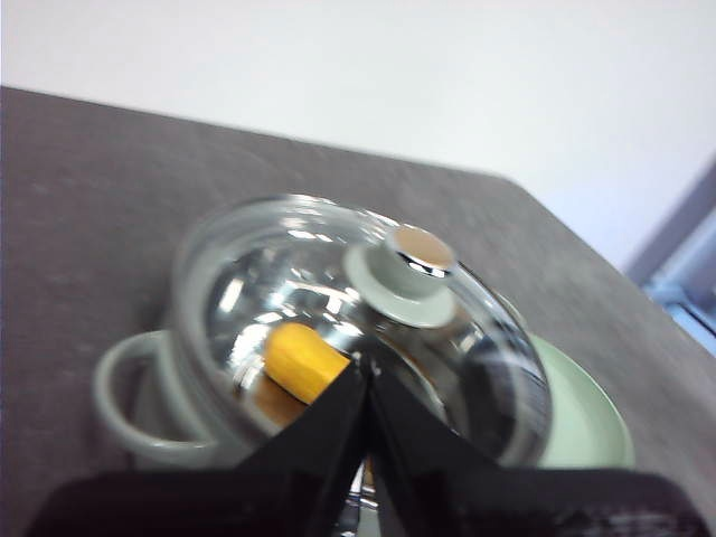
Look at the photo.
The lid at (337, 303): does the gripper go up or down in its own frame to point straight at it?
Down.

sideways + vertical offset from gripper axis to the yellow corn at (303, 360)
4.2 centimeters to the left; 10.6 centimeters down.

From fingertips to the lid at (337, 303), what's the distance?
Roughly 25.6 centimeters.

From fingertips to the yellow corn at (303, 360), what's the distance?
Roughly 21.6 centimeters.

